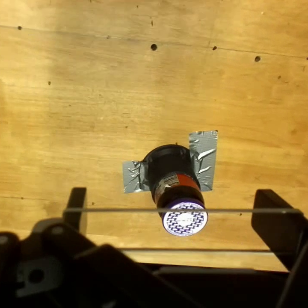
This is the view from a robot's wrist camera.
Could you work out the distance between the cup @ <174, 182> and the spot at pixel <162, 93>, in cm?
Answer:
14.3 cm
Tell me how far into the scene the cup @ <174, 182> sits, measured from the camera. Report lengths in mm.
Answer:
479 mm
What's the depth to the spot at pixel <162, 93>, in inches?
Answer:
20.0 in
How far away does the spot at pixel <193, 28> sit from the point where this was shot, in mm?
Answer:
467 mm
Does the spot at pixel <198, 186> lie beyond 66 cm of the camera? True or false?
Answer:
false
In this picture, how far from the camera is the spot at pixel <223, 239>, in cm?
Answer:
67.5 cm
